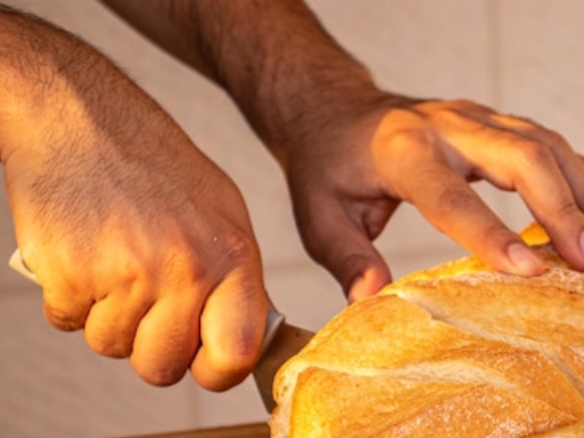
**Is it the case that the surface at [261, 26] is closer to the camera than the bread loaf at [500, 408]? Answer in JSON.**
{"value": false}

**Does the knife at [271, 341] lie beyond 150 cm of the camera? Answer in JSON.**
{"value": false}

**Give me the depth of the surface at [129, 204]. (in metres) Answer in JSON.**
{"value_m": 0.877}

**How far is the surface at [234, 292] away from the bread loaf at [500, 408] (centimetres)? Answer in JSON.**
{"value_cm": 14.8}

